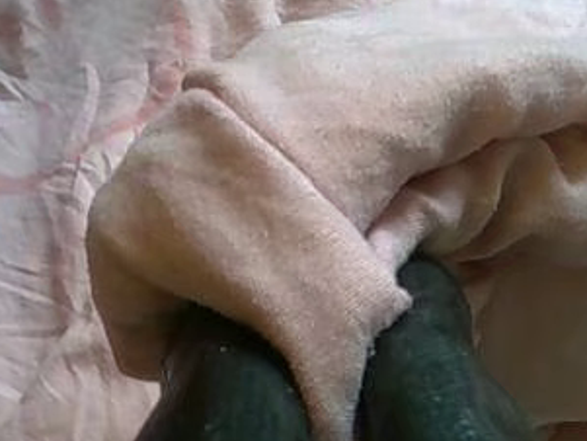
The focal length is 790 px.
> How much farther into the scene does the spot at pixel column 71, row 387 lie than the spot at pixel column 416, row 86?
20.1 cm.
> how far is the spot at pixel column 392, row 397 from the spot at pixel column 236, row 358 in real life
1.3 cm.
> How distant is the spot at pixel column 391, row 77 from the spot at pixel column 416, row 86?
0.3 cm.
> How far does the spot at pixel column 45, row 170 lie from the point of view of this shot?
39.0 cm.
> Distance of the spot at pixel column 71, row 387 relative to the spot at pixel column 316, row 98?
23.5 cm.
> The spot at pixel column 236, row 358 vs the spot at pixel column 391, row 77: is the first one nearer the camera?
Yes.
